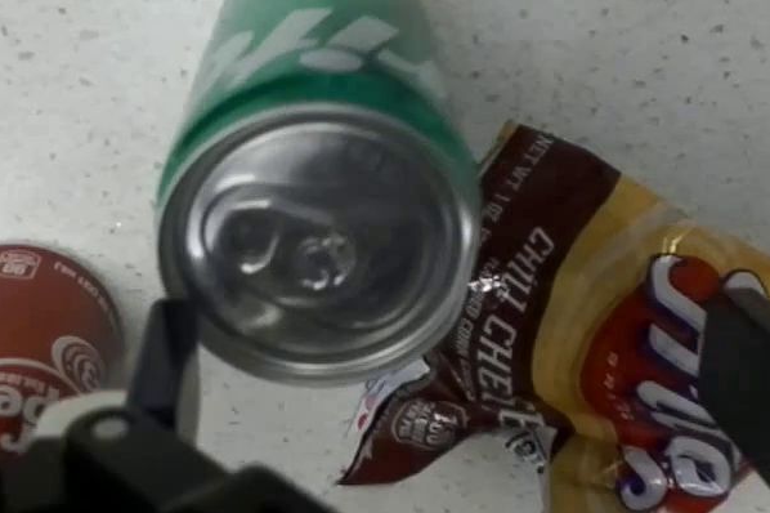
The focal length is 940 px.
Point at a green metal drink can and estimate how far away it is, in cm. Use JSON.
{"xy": [319, 205], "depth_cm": 15.1}
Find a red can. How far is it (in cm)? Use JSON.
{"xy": [10, 347], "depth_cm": 23.0}
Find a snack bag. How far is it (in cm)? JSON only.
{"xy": [559, 369], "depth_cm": 26.3}
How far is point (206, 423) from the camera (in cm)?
30.7
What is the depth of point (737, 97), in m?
0.250
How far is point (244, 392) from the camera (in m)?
0.301
